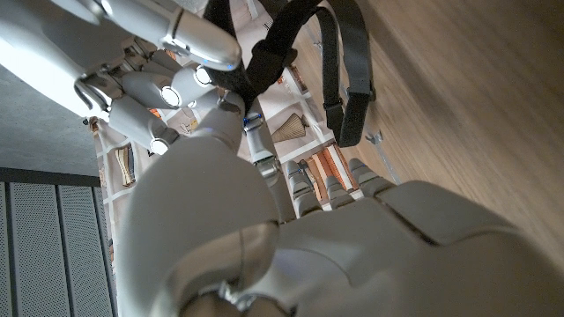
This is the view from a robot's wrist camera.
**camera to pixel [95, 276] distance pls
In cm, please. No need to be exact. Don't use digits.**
one hundred eighteen centimetres

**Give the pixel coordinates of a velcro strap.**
[330, 66]

